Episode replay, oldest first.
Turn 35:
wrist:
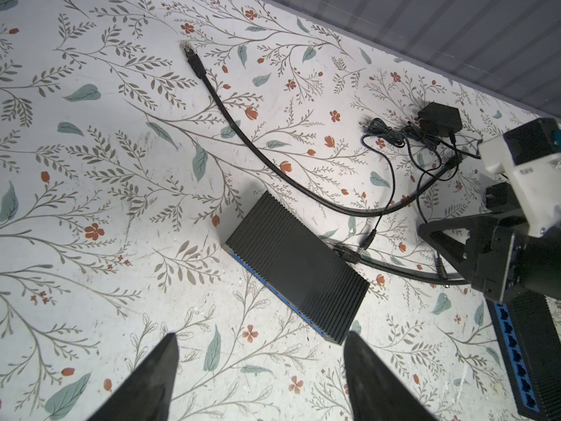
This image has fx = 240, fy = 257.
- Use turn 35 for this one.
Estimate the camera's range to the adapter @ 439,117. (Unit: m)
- 0.361 m
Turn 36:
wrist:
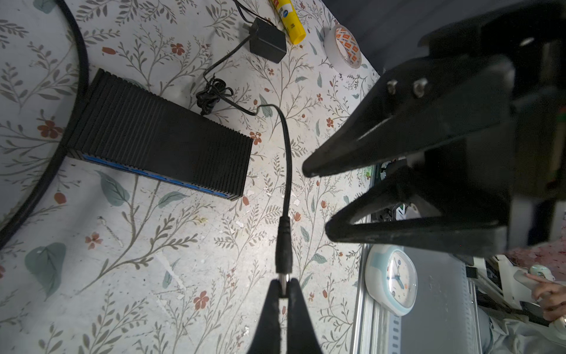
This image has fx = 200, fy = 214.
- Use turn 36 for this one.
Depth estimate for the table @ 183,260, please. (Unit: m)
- 0.190 m
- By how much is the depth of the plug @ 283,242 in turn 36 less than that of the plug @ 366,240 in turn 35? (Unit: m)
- 0.182 m
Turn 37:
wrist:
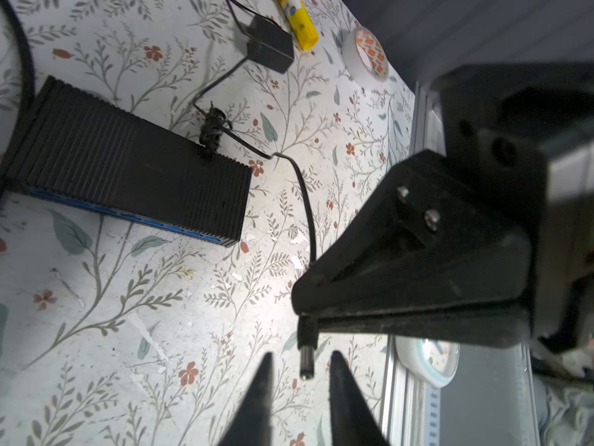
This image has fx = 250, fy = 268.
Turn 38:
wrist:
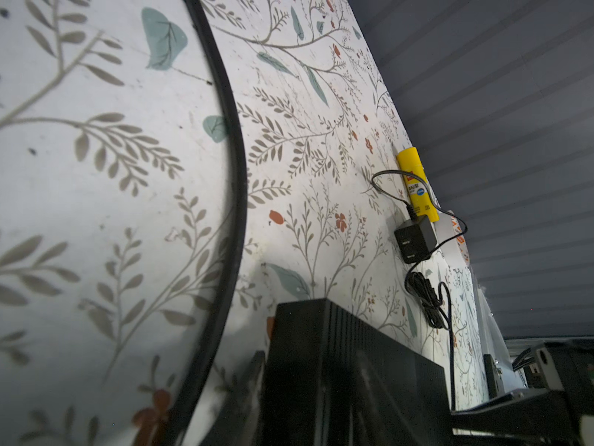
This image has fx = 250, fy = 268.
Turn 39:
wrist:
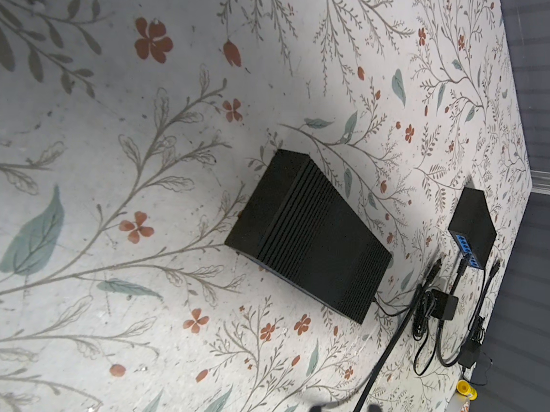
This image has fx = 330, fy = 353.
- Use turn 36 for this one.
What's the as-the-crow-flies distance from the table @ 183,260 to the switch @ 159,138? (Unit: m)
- 0.108 m
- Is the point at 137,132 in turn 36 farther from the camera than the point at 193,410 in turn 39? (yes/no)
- No
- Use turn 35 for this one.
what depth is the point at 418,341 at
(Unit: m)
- 0.285 m
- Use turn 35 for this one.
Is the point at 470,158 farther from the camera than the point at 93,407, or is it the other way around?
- The point at 470,158
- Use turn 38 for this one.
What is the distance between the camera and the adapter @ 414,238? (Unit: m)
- 0.242 m
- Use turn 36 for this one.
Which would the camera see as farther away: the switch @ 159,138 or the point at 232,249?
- The point at 232,249
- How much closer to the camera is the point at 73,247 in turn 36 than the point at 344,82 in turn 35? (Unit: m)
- 0.200 m
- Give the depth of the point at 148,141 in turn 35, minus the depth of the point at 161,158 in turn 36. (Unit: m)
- 0.061 m
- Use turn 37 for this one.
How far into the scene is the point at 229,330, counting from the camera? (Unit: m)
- 0.214 m
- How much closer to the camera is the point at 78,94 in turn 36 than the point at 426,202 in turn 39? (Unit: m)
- 0.195 m
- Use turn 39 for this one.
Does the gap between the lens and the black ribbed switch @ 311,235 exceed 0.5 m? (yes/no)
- No
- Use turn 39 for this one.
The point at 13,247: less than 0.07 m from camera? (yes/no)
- No
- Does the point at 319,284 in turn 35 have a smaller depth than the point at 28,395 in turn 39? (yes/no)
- No
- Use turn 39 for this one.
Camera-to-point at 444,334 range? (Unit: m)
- 0.481 m
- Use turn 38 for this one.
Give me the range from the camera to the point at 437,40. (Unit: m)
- 0.390 m
